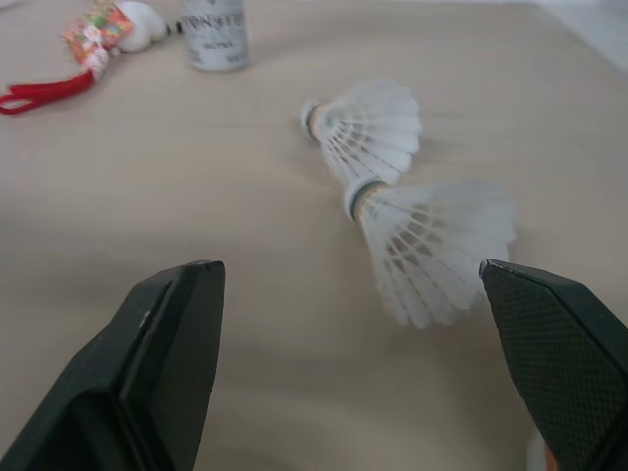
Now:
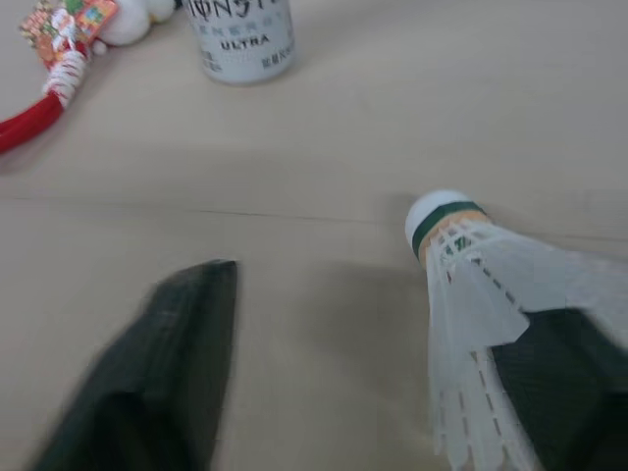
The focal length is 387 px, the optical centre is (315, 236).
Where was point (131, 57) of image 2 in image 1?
[138, 58]
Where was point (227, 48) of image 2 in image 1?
[207, 48]
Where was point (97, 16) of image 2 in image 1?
[118, 30]
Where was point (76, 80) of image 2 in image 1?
[104, 66]
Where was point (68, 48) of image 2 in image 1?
[97, 47]
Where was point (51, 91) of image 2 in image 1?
[89, 69]
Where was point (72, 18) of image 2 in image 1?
[99, 31]
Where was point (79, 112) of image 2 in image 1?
[106, 85]
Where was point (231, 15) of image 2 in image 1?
[211, 28]
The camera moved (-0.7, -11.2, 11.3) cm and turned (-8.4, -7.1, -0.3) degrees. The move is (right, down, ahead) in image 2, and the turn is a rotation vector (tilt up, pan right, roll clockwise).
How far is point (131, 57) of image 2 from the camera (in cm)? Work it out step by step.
Match in image 1: (138, 58)
Lens distortion: small
Without the rotation = (138, 58) rotated by (8.4, 7.1, 0.3) degrees = (183, -6)
Disparity in y = -6 − 57 = -63 px
Pixels from centre = -6 − 236 = -242 px
Depth = (focal length × move down − pixels from centre × move ahead) ÷ disparity = (387 × (-11.2) − (-242) × 11.3) ÷ (-63) = (-4334.4 − (-2734.6)) ÷ (-63) = -1599.8 ÷ (-63) = 25.4 cm
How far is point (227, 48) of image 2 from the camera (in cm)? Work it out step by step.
Match in image 1: (207, 48)
Lens distortion: small
Without the rotation = (207, 48) rotated by (8.4, 7.1, 0.3) degrees = (251, -22)
Disparity in y = -22 − 48 = -70 px
Pixels from centre = -22 − 236 = -258 px
Depth = (focal length × move down − pixels from centre × move ahead) ÷ disparity = (387 × (-11.2) − (-258) × 11.3) ÷ (-70) = (-4334.4 − (-2915.4)) ÷ (-70) = -1419 ÷ (-70) = 20.3 cm
